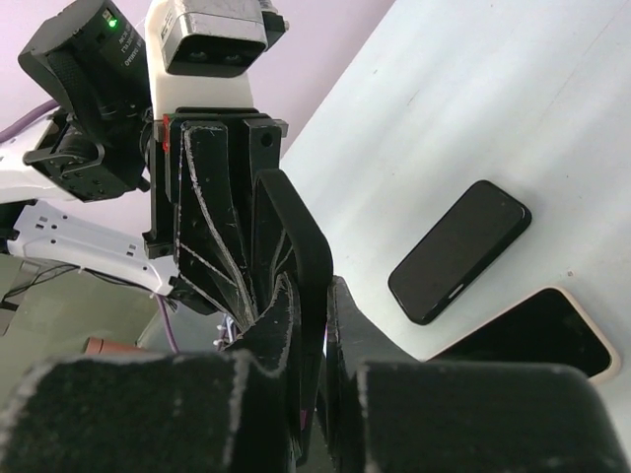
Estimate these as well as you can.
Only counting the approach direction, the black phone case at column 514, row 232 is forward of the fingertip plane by 136 mm.
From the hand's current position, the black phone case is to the right.
